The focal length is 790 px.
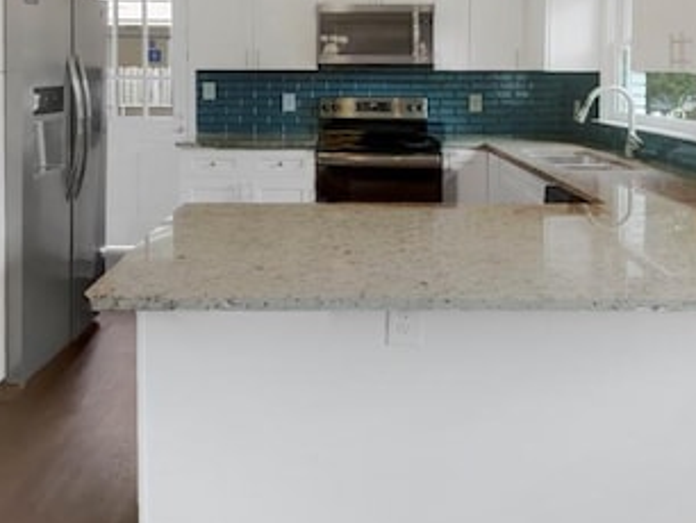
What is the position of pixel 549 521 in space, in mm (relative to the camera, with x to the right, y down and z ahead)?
(464, 593, 1964)

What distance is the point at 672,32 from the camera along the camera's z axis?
276 cm

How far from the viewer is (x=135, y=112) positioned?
523cm

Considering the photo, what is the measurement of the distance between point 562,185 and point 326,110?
2269 mm

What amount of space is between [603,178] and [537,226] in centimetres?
122

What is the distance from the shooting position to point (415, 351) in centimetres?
188

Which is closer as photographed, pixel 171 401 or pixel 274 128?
pixel 171 401

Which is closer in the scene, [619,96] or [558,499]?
[558,499]

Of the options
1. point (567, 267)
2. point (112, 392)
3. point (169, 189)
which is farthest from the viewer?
point (169, 189)

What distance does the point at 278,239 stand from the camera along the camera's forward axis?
6.53 ft

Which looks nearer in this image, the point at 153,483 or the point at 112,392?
the point at 153,483

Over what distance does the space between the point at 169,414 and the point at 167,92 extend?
12.2ft

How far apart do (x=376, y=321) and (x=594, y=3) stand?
3286mm

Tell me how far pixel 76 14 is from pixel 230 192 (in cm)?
140

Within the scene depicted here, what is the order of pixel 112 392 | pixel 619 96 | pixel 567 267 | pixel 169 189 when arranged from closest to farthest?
pixel 567 267 → pixel 112 392 → pixel 619 96 → pixel 169 189

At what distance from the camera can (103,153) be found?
4.02 metres

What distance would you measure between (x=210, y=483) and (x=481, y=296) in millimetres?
814

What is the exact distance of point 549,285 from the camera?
1.62 meters

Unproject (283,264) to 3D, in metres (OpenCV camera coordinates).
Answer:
(-0.14, 0.00, 1.74)

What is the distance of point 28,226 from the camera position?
324cm

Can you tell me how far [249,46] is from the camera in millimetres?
4786

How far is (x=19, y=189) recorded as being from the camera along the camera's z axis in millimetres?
3135

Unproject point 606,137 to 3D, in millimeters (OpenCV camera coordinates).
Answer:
(1477, -721, 4554)
